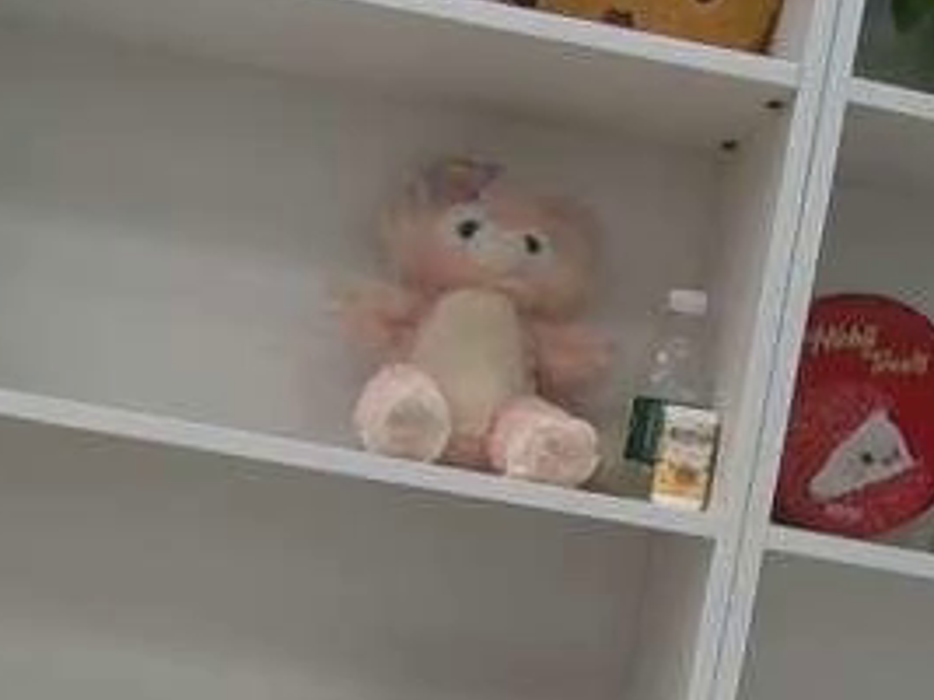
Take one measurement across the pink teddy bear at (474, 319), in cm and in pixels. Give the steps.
Actual span ≈ 21.3 cm
Opposite edges: (343, 306), (594, 331)
Span in pixels = √((594 − 343)² + (331 − 306)²) = 252 px
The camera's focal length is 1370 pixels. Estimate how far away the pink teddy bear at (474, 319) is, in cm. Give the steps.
Depth = focal length × actual span / span in pixels = 1370 × 21.3 / 252 = 115.8 cm
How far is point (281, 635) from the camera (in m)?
1.260
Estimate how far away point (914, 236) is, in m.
1.281
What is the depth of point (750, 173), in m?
1.140
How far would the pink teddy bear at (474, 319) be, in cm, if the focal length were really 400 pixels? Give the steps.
Depth = focal length × actual span / span in pixels = 400 × 21.3 / 252 = 33.8 cm
